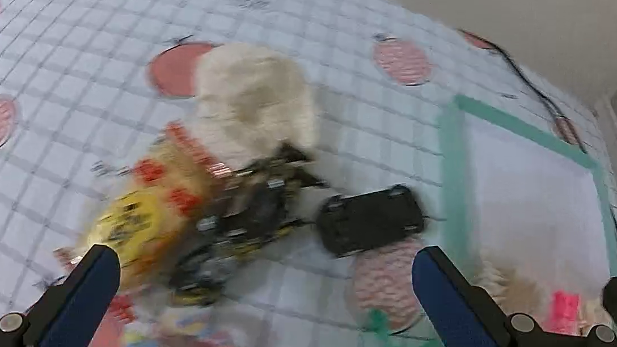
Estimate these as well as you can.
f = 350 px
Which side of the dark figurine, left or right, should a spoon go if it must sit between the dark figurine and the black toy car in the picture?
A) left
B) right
B)
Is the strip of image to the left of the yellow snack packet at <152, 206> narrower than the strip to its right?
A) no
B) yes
B)
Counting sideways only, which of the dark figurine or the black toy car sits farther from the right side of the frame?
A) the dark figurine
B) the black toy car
A)
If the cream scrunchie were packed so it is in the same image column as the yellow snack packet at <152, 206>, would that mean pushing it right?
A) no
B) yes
A)
